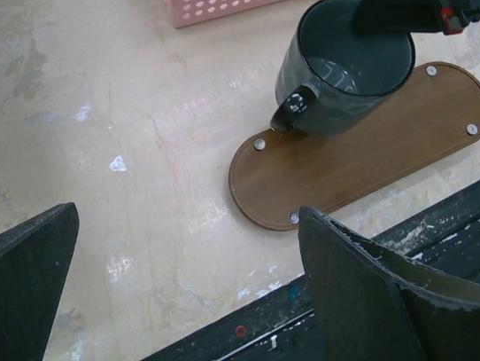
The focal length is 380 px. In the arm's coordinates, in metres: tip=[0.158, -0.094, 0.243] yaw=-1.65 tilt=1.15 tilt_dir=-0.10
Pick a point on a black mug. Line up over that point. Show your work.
Black mug: at (345, 68)
Going straight down, the gripper lands at: (186, 250)
Gap right in the picture ~ 0.138 m
Gap up in the picture ~ 0.150 m
Picture right, in the arm's axes = (cos(yaw), sin(yaw)) = (cos(-1.65), sin(-1.65)) = (-0.079, -0.997)
Picture up, in the arm's axes = (-sin(yaw), cos(yaw)) = (0.997, -0.079)
Move = gap right * picture right + gap up * picture up = 0.138 * (-0.079, -0.997) + 0.150 * (0.997, -0.079) = (0.139, -0.149) m
New position = tip + move = (0.158, -0.094) + (0.139, -0.149) = (0.297, -0.243) m
Length of the move = sqrt(0.139**2 + (-0.149)**2) = 0.204 m
Already lined up (within 0.02 m)? 0.204 >= 0.02, so no
